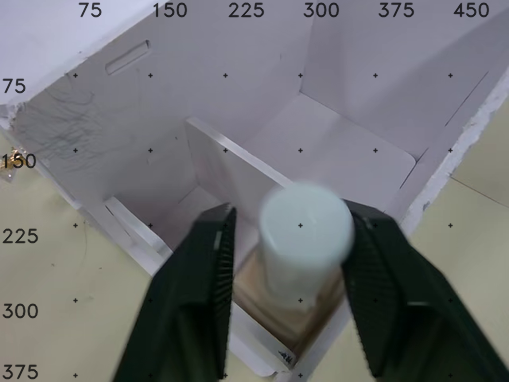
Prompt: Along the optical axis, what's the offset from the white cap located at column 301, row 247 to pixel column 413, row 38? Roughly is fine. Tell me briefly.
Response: About 9 cm.

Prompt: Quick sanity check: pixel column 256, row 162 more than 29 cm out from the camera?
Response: no

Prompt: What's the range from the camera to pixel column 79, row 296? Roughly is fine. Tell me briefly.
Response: 18 cm from the camera.

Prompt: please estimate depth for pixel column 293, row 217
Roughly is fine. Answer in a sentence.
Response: I'd estimate 8 cm.

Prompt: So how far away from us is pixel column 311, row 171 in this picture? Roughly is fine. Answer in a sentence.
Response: That's 22 cm.

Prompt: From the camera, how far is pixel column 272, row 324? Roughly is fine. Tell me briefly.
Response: Approximately 11 cm.

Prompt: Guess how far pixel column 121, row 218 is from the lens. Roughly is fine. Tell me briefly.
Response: Roughly 14 cm.

